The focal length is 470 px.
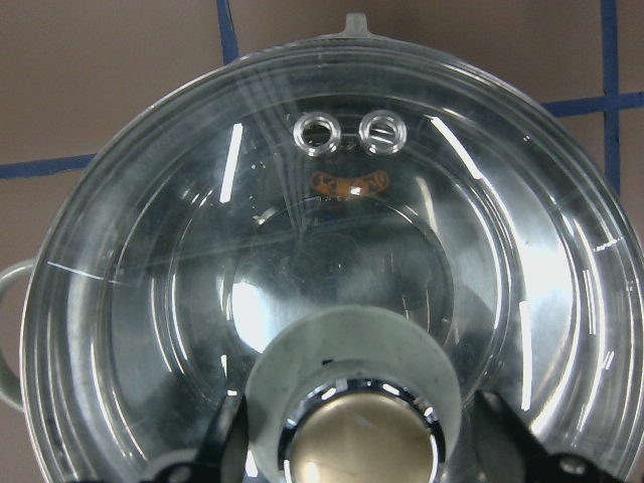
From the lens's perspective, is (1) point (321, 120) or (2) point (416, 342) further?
(1) point (321, 120)

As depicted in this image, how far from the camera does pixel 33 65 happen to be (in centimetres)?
29.5

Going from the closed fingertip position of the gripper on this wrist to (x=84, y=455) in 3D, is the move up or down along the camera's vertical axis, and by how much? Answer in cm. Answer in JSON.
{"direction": "down", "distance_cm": 2.6}

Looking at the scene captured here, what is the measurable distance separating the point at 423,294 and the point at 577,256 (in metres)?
0.098

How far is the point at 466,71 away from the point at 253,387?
0.132 meters

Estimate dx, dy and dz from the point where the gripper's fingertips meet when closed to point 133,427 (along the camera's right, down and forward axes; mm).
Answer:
(-93, 22, 39)

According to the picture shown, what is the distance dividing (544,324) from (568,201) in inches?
2.62

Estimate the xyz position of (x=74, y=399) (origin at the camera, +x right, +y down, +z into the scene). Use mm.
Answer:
(-97, 62, 182)

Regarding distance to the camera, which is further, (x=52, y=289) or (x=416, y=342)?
(x=52, y=289)

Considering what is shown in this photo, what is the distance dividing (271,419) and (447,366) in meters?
0.057

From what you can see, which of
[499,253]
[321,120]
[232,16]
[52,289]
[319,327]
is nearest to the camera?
[319,327]

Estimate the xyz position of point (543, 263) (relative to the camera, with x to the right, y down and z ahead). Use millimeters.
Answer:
(99, 10, 211)

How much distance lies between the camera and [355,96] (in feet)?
0.605

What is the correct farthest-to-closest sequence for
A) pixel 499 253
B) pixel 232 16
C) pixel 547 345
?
pixel 232 16
pixel 499 253
pixel 547 345

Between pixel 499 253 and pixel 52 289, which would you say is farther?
pixel 499 253

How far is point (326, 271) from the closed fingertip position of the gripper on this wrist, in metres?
0.114

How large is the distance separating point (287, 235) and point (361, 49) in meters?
0.114

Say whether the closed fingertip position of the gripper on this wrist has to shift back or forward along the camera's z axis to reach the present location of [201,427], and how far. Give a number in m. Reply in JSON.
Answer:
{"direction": "forward", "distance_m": 0.072}

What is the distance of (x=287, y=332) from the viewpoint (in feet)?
0.471

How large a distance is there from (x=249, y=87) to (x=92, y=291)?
0.100 meters

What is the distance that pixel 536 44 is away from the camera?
29.5 cm

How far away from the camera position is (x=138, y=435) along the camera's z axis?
0.656 ft

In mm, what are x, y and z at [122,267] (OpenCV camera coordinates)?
(-84, 11, 194)

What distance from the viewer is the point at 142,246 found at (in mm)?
198

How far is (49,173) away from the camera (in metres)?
0.305

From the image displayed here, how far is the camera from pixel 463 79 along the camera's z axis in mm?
172

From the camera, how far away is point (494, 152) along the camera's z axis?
0.191m
